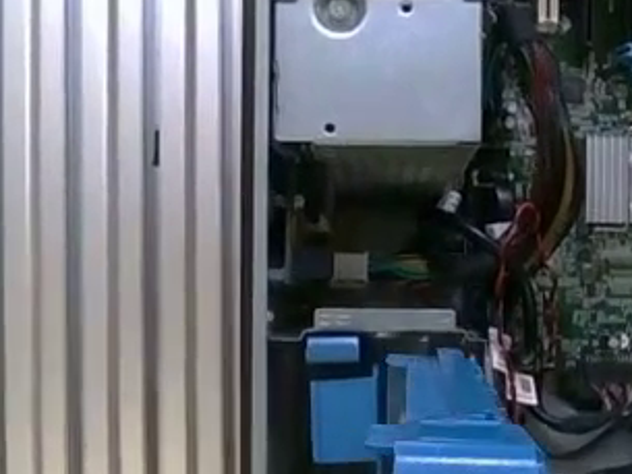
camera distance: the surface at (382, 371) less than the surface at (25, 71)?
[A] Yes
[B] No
[A]
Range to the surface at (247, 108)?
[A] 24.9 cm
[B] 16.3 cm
[A]
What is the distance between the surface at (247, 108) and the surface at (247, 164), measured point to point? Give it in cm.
1.6 cm
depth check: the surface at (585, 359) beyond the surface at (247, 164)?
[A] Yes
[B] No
[A]
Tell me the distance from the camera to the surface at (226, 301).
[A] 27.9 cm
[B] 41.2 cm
[B]
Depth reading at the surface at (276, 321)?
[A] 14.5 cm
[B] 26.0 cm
[B]
